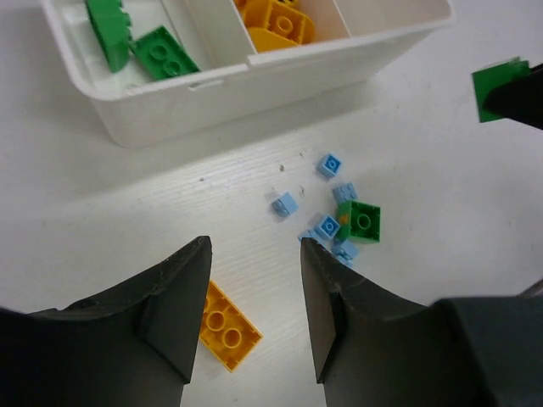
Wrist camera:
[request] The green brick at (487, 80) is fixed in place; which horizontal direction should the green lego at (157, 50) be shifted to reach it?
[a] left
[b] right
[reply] [b] right
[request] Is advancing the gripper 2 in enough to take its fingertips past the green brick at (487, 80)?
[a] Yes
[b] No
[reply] [b] No
